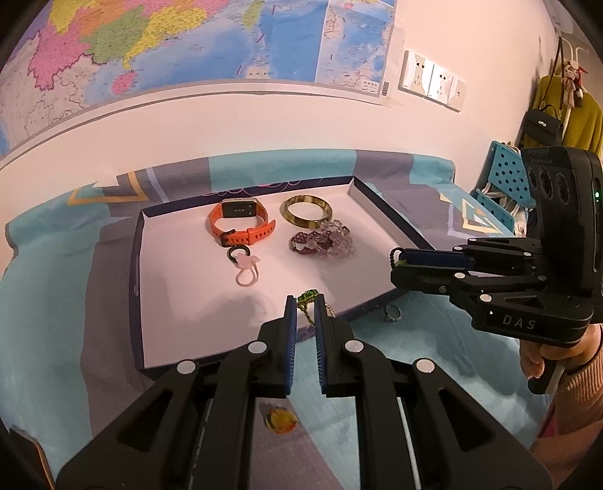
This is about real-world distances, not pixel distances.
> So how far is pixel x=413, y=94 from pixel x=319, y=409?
about 52.5 cm
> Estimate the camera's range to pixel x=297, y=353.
about 16.5 cm
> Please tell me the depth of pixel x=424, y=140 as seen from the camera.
about 45.7 cm
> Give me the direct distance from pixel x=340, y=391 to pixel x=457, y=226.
about 37.3 cm
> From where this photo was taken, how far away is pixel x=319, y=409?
about 13.4 cm
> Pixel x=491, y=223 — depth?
about 37.1 cm
